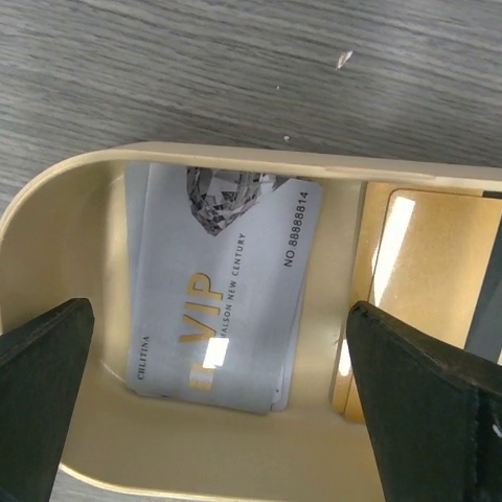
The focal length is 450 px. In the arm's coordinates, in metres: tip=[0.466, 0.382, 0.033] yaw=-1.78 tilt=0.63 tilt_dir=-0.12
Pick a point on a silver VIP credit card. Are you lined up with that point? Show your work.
Silver VIP credit card: pixel (226, 261)
Going straight down, the gripper lands at: (216, 307)
Offset right in the picture ≈ 0.004 m
Offset up in the picture ≈ 0.016 m
Picture right, in the arm's axes = (cos(yaw), sin(yaw)) = (cos(-1.78), sin(-1.78)) = (-0.208, -0.978)
Picture up, in the arm's axes = (-sin(yaw), cos(yaw)) = (0.978, -0.208)
Move = offset right × picture right + offset up × picture up = 0.004 × (-0.208, -0.978) + 0.016 × (0.978, -0.208) = (0.015, -0.007) m
New position = tip + move = (0.466, 0.382) + (0.015, -0.007) = (0.481, 0.375) m
Length of the move = √(0.015² + (-0.007)²) = 0.017 m
Lined up (within 0.02 m)? 0.017 < 0.02, so yes
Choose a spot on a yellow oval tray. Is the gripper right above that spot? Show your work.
Yellow oval tray: pixel (38, 209)
Going straight down, the gripper lands at: (216, 307)
Offset right in the picture ≈ -0.047 m
Offset up in the picture ≈ 0.036 m
Picture right, in the arm's axes = (cos(yaw), sin(yaw)) = (cos(-1.78), sin(-1.78)) = (-0.208, -0.978)
Picture up, in the arm's axes = (-sin(yaw), cos(yaw)) = (0.978, -0.208)
Move = offset right × picture right + offset up × picture up = -0.047 × (-0.208, -0.978) + 0.036 × (0.978, -0.208) = (0.045, 0.038) m
New position = tip + move = (0.466, 0.382) + (0.045, 0.038) = (0.511, 0.420) m
Length of the move = √(0.045² + 0.038²) = 0.059 m
Lined up (within 0.02 m)? 0.059 ≥ 0.02, so no
